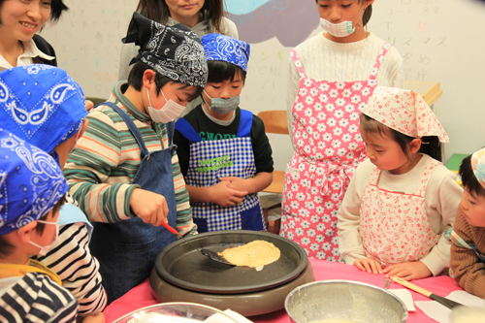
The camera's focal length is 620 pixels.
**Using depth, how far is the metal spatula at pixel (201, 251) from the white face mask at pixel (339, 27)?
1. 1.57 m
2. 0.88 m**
2

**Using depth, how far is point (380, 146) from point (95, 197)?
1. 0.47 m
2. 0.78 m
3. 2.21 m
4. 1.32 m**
2

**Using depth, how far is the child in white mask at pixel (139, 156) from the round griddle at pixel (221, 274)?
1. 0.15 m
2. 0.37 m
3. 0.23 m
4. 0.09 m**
2

